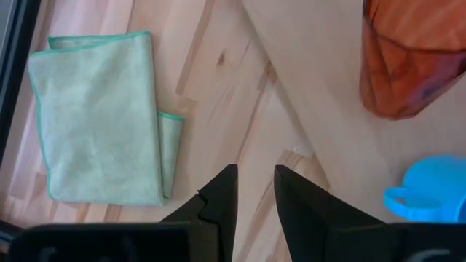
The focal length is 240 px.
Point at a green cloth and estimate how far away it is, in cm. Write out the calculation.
Pixel: (111, 141)
Endpoints: (101, 35), (112, 203)
Size in the image = √((112 − 101)² + (203 − 35)²) = 168 px
Actual size ≈ 24.9 cm
Distance = focal length × actual size / size in the image = 240 × 24.9 / 168 = 35.6 cm
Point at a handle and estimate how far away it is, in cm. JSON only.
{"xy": [419, 209], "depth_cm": 22.2}
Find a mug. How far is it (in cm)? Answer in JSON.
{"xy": [429, 199], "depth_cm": 23.6}
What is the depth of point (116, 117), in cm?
34.0
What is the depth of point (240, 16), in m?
0.324
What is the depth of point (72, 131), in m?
0.342
